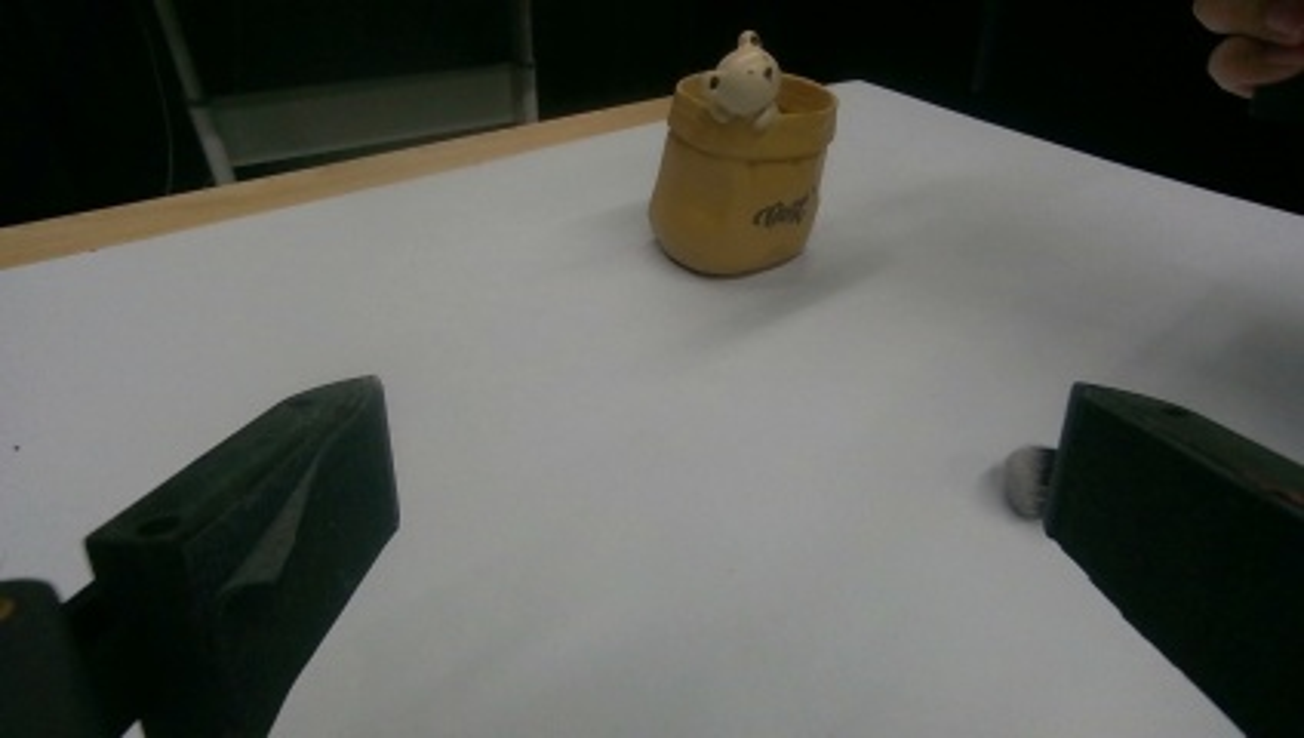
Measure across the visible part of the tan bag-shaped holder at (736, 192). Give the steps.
Real size: about 7.3 cm
Edges: (663, 157), (817, 188)
Size in the image = sqrt((817 - 663)^2 + (188 - 157)^2) = 157 px
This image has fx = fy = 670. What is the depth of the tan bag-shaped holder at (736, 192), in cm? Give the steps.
Depth = focal length * real size / size in the image = 670 * 7.3 / 157 = 31.2 cm
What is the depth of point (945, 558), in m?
0.204
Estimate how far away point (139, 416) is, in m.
0.230
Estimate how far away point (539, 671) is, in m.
0.169
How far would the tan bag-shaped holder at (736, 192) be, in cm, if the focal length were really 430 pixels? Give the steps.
Depth = focal length * real size / size in the image = 430 * 7.3 / 157 = 20.0 cm
